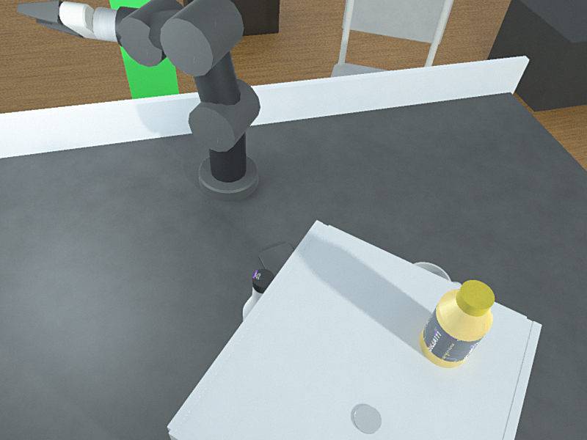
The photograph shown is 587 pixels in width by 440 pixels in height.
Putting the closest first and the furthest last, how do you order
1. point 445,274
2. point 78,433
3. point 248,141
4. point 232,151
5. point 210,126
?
point 78,433, point 445,274, point 210,126, point 232,151, point 248,141

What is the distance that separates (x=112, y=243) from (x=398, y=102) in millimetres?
832

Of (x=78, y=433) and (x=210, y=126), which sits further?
(x=210, y=126)

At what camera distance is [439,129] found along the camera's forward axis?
1268 mm

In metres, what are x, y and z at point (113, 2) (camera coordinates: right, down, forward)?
(-0.671, -0.810, 1.770)

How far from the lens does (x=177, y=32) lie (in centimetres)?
78.7

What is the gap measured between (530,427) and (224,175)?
73.2cm

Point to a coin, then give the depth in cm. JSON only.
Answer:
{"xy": [367, 419], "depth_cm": 44.0}

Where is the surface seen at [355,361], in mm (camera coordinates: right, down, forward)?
(62, 143, 479)

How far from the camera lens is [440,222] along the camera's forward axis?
3.449 ft

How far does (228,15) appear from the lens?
81.9cm

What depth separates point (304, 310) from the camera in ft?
1.683

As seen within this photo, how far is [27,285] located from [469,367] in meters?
0.786

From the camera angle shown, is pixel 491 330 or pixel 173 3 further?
pixel 173 3

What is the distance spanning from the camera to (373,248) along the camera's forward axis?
57.4cm

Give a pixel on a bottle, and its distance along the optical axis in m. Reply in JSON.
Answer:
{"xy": [458, 324], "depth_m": 0.427}

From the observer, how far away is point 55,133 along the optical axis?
108.9cm

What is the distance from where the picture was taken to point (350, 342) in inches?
19.36
